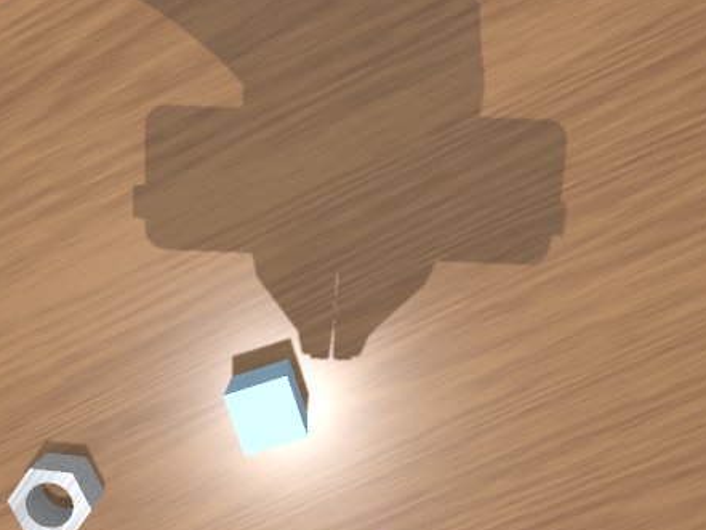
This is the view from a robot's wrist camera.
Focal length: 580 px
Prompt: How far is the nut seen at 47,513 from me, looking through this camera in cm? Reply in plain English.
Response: Along the camera's viewing axis, the nut seen at 47,513 is 20 cm out.

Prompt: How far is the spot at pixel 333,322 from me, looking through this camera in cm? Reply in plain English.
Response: Along the camera's viewing axis, the spot at pixel 333,322 is 20 cm out.

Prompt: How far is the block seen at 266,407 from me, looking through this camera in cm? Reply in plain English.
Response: Along the camera's viewing axis, the block seen at 266,407 is 18 cm out.

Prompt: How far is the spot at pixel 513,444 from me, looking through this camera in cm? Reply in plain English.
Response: Along the camera's viewing axis, the spot at pixel 513,444 is 21 cm out.

